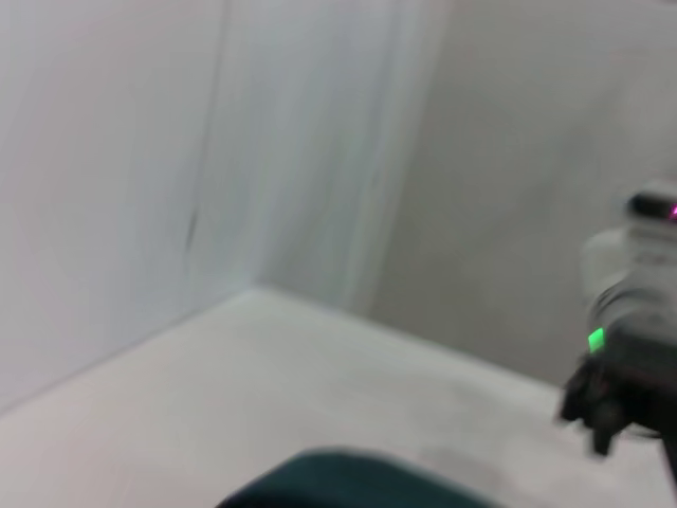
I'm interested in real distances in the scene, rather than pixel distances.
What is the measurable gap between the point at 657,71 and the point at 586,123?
17.1 centimetres

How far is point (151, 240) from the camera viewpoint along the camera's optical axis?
0.628 m

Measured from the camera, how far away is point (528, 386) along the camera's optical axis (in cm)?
85.2

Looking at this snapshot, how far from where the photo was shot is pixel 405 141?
1.456m

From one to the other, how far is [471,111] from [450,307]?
48.9 centimetres

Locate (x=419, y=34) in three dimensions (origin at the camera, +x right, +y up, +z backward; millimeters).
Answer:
(171, 433, -1261)

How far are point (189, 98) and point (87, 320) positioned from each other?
221mm

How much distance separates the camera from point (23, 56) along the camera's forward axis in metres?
0.405

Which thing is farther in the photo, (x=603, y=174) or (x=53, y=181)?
(x=603, y=174)

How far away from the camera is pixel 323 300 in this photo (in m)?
1.294

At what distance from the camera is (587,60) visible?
4.638 feet

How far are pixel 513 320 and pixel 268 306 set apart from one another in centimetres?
90.9

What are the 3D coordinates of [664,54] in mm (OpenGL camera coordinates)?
(703, 428, -1371)

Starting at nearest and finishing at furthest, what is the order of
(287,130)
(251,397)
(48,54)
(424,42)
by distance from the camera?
(48,54) → (251,397) → (287,130) → (424,42)

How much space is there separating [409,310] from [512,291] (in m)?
0.263

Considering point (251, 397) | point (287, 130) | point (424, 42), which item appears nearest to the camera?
point (251, 397)

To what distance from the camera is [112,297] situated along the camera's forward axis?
605 mm

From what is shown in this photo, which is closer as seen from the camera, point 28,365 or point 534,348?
point 28,365

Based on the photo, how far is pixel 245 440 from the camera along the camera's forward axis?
0.580m

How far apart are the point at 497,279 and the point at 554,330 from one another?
0.184 metres

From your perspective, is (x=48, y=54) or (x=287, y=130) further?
(x=287, y=130)

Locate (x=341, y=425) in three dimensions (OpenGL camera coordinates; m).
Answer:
(0.010, -0.168, -0.642)

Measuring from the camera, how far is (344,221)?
1.221m
